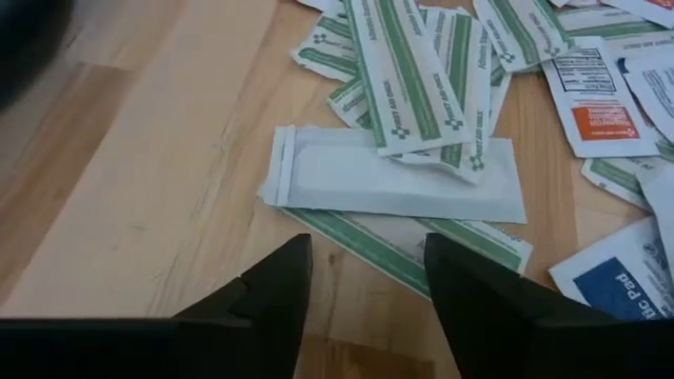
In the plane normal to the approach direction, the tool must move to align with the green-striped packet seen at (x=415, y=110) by 1.5 cm right and 4.2 cm up.
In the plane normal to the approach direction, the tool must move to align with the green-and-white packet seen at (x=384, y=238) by 0.4 cm right and 0.8 cm up.
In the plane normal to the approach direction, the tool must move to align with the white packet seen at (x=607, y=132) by 8.0 cm right and 3.6 cm up.
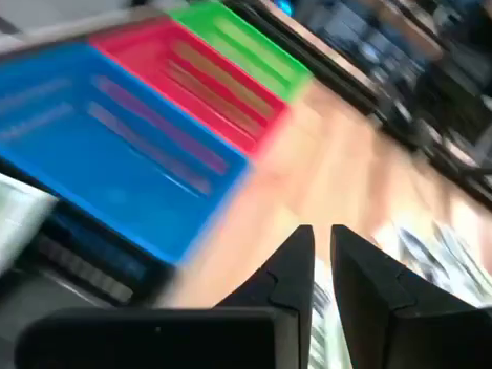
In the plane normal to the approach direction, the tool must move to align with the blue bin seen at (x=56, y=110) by 18.6 cm left and 2.1 cm up.
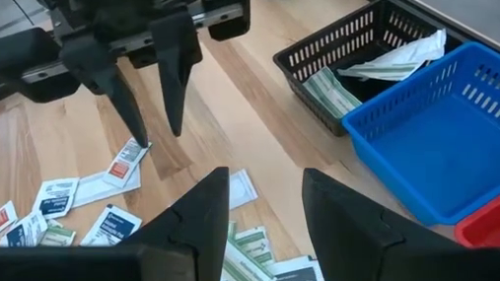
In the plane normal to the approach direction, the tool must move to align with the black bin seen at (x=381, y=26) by 16.0 cm right and 3.3 cm up.
